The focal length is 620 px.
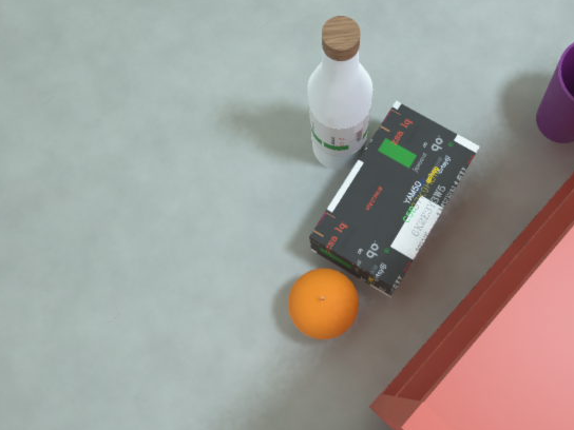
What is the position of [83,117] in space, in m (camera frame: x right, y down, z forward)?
(-0.231, -0.112, 0.729)

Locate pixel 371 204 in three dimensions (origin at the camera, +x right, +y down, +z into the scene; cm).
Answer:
(8.5, -1.0, 61.0)

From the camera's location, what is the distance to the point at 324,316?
0.585m

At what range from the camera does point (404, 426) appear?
0.314 meters

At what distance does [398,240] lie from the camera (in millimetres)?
598

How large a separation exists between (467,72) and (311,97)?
9.82 inches

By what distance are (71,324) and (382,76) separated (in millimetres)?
438

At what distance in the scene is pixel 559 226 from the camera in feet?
1.594

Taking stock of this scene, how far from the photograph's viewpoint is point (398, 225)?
603mm

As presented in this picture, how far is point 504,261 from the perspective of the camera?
630 mm

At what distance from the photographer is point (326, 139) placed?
2.010 ft

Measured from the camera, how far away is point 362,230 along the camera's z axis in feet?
1.982
